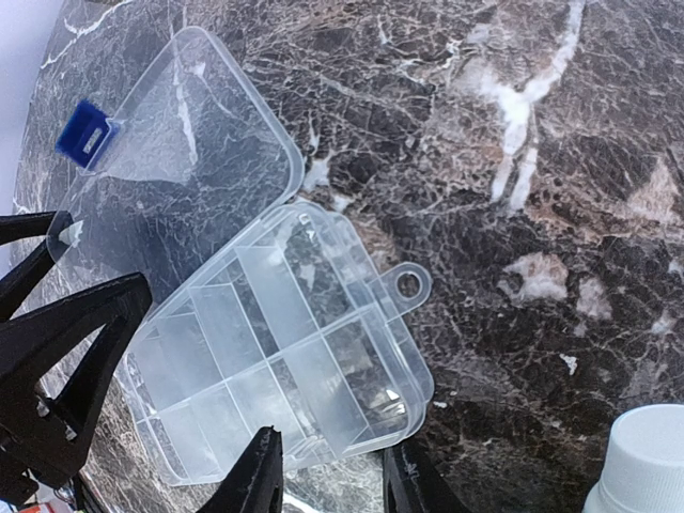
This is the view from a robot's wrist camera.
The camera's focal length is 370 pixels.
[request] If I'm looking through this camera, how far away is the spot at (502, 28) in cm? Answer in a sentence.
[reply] The camera sees the spot at (502, 28) at a depth of 7.5 cm.
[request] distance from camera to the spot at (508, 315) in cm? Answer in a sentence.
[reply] The photo places the spot at (508, 315) at a depth of 8.0 cm.
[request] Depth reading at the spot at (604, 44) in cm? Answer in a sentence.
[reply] The estimated depth of the spot at (604, 44) from the camera is 6.2 cm.
